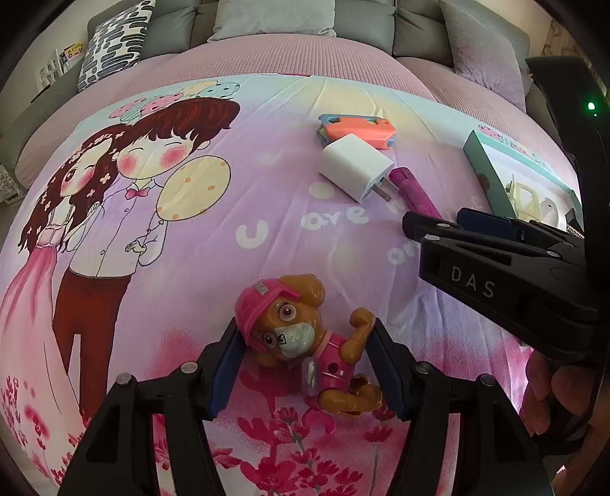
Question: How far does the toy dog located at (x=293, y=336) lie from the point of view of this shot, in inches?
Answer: 3.6 in

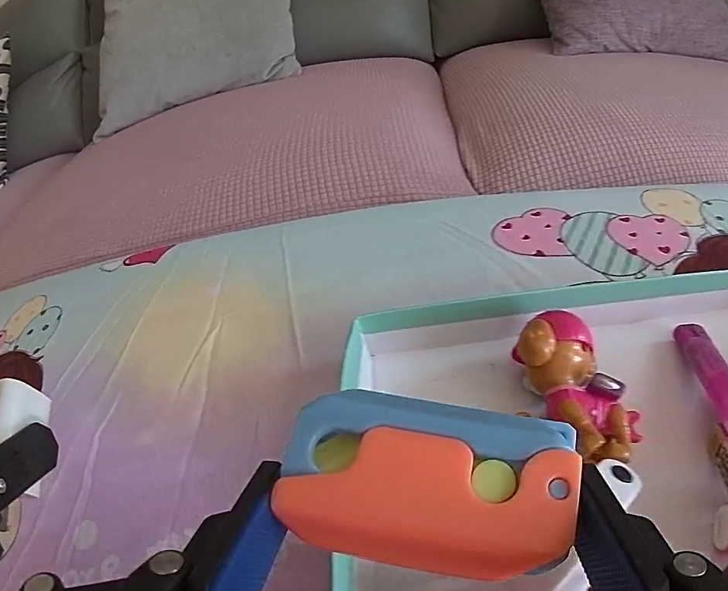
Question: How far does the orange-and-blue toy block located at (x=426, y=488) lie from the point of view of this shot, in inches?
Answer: 3.8 in

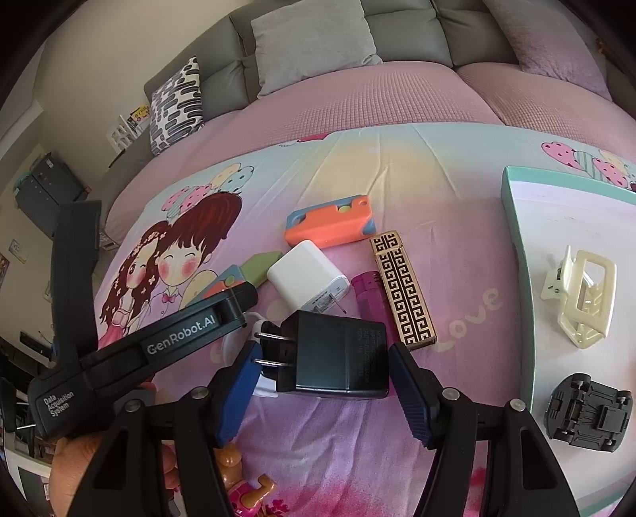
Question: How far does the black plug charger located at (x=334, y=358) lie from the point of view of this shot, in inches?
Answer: 4.0 in

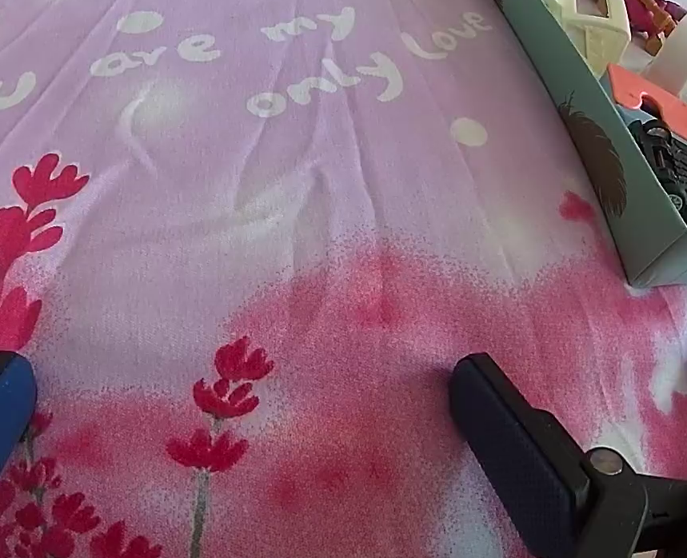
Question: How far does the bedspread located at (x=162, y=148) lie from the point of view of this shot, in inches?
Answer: 5.3 in

